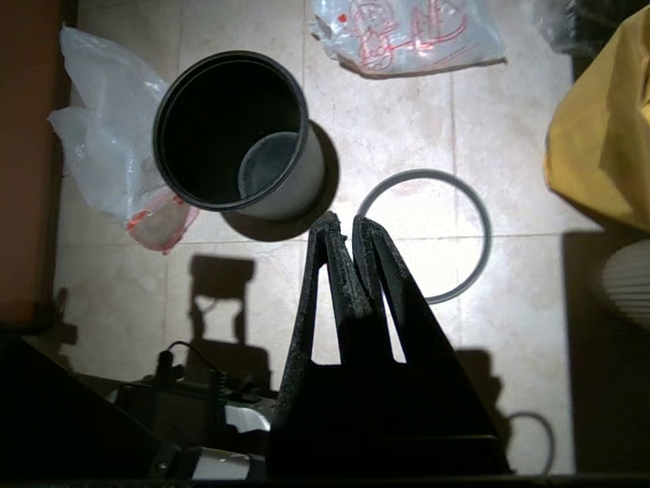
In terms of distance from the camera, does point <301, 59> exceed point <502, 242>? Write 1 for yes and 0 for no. 1
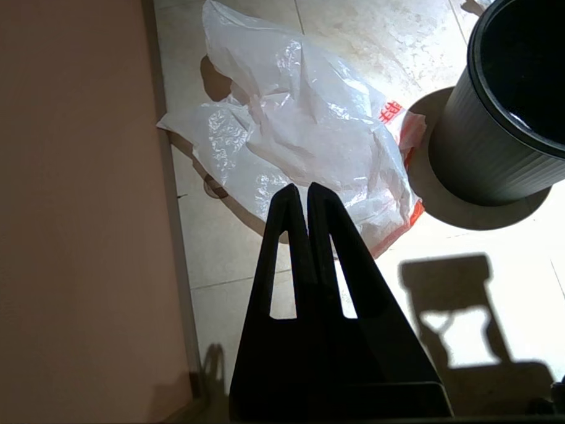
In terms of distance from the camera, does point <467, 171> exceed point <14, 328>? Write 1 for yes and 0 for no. 1
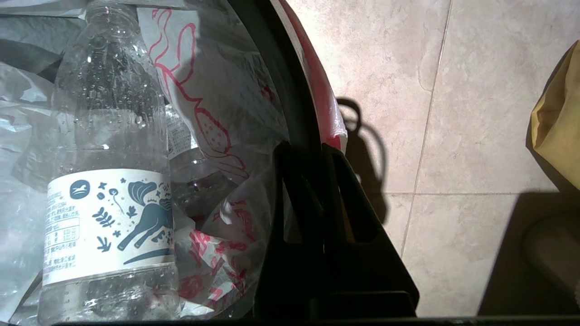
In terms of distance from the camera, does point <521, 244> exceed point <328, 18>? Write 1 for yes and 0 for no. 1
